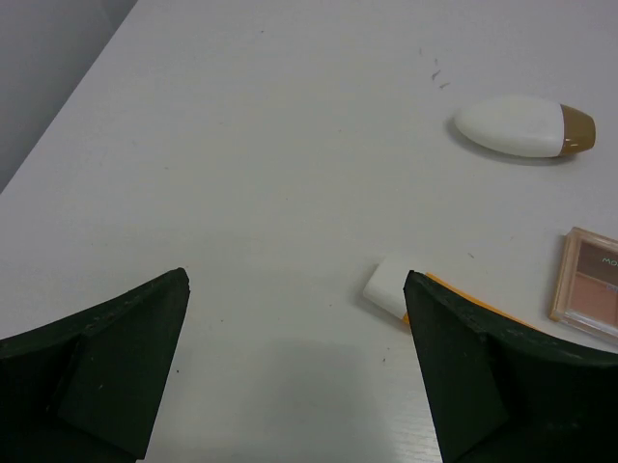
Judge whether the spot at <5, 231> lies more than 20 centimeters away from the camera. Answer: yes
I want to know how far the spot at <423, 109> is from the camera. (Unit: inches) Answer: 13.1 inches
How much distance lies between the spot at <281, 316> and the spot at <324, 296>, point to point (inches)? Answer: 1.2 inches
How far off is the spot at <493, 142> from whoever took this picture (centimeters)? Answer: 28.9 centimeters
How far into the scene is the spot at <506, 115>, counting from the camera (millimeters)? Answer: 294 millimeters
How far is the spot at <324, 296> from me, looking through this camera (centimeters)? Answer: 23.9 centimeters
